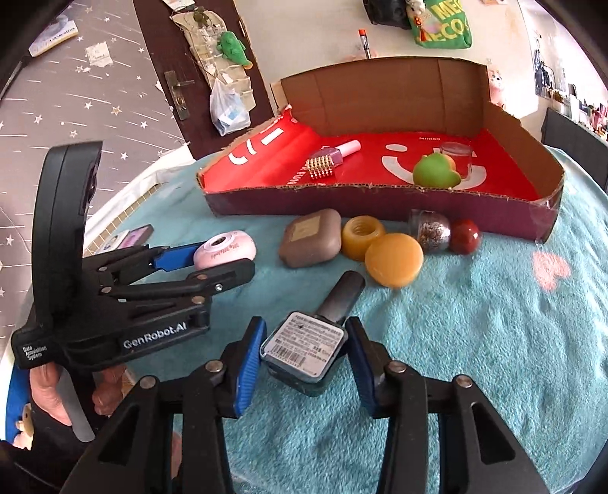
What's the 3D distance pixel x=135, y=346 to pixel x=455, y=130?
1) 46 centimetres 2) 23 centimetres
1) 46 centimetres
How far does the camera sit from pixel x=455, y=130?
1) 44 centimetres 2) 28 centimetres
2) 28 centimetres
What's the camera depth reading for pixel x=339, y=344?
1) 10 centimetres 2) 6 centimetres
1) 10 centimetres
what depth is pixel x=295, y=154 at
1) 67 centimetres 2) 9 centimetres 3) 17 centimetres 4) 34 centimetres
4) 34 centimetres
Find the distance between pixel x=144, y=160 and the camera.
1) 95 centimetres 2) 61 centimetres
2) 61 centimetres
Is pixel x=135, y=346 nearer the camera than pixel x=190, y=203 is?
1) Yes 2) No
1) Yes
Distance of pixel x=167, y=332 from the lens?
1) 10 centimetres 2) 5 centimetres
1) 10 centimetres
